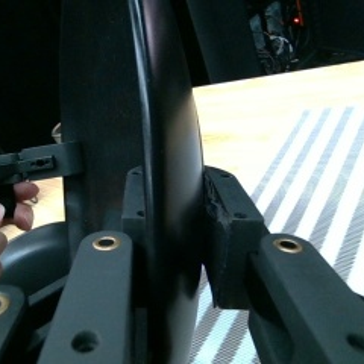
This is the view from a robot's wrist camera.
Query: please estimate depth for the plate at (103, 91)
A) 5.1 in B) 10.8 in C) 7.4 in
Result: C)
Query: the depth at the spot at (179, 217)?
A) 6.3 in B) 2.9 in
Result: B)
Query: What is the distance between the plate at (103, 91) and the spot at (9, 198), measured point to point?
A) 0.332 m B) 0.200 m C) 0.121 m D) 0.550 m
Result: C)
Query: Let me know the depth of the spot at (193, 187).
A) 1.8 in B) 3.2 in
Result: B)
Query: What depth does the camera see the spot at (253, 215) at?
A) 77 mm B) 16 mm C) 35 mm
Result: A)
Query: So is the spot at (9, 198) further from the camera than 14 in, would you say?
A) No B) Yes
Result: A)
